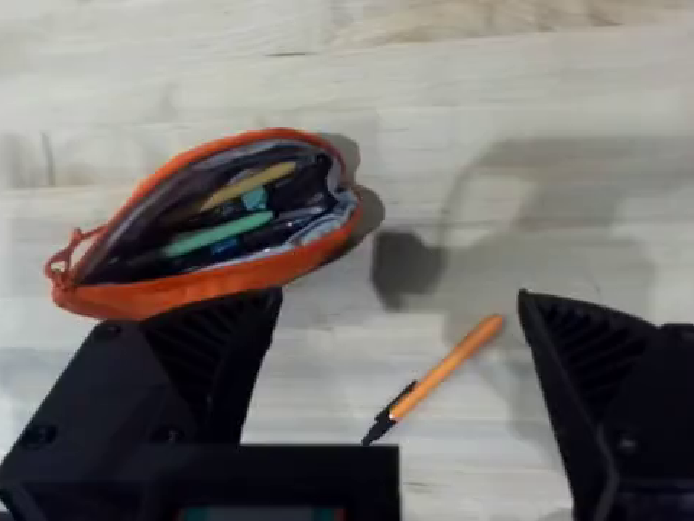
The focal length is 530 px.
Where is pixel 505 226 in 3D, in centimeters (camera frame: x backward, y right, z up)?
(-37.5, 11.5, 2.5)

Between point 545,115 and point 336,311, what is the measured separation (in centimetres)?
21.2

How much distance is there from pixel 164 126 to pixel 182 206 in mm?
95

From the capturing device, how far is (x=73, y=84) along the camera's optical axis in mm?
445

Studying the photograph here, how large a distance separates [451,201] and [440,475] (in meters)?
0.21

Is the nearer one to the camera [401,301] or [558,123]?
[558,123]

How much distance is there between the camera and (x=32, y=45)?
0.45m

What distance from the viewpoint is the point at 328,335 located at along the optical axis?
0.42m

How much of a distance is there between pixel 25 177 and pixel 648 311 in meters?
0.51

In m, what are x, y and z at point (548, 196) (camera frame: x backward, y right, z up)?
(-0.365, 0.144, 0.046)

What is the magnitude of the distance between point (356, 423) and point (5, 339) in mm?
321

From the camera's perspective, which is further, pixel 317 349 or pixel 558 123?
pixel 317 349

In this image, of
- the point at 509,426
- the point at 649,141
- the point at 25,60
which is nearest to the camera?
the point at 649,141

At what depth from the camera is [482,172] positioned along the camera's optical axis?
14.75 inches

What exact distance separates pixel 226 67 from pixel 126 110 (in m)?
0.09

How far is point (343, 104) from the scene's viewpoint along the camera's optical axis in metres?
0.39

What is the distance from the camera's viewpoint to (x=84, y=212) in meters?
0.46

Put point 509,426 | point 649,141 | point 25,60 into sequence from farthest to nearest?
point 25,60
point 509,426
point 649,141

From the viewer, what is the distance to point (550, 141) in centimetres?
36.1

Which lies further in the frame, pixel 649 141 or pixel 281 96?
pixel 281 96

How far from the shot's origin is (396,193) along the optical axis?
39.2cm

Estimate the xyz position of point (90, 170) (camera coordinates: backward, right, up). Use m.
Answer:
(-0.451, -0.208, 0.074)

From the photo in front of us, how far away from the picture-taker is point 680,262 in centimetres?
34.9
